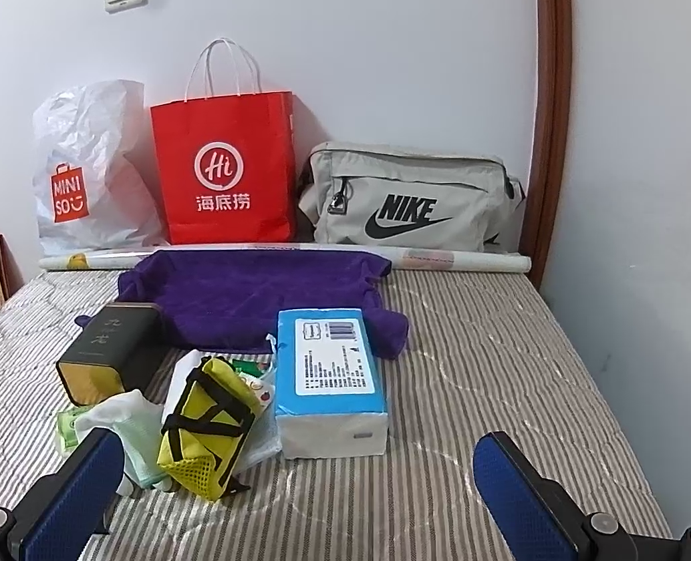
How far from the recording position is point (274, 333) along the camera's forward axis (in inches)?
17.57

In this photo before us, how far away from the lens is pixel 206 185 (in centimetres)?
66.5

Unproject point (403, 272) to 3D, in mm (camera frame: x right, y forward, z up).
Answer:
(92, 651, 13)

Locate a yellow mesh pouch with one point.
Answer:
(207, 428)

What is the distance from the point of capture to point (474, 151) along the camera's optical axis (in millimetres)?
759

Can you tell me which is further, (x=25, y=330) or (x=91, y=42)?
(x=91, y=42)

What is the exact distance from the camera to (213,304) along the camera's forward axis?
54.2 centimetres

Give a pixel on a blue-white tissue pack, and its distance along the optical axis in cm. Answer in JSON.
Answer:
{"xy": [330, 373], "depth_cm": 34.0}

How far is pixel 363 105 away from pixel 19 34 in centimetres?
77.5

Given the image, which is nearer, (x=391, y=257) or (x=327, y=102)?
(x=391, y=257)

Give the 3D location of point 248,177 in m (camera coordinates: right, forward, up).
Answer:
(-0.159, 0.661, 0.173)

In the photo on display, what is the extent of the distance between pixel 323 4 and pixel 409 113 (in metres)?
0.260

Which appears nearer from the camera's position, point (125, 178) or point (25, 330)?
point (25, 330)

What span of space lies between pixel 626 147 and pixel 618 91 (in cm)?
9.3

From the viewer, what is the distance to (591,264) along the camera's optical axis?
25.08 inches

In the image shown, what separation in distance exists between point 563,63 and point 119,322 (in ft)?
2.718

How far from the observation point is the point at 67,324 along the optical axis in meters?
0.494

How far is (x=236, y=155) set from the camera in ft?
2.105

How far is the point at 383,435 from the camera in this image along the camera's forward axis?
31.9 cm
